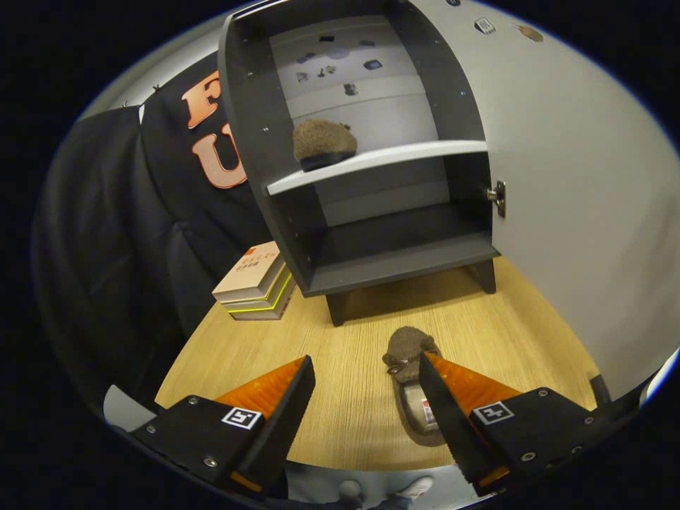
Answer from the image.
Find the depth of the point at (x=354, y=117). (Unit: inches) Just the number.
18.1
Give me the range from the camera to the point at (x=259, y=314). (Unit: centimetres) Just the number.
48.6
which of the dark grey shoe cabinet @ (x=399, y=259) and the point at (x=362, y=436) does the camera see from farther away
dark grey shoe cabinet @ (x=399, y=259)
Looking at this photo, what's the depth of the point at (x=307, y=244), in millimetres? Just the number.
394
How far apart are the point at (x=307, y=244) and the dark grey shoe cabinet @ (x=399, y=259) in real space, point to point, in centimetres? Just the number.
15.6
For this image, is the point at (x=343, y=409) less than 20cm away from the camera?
no
